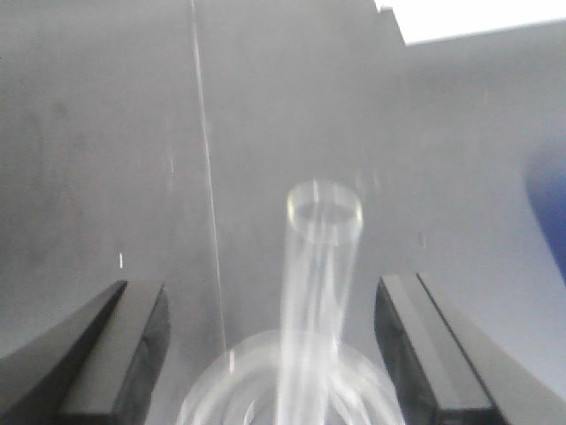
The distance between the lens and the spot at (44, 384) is 66 mm.
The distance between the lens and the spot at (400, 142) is 307 mm.
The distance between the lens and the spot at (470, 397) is 69 mm.
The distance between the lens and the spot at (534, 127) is 301 mm.
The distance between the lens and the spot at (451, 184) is 289 mm.
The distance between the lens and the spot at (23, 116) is 346 mm.
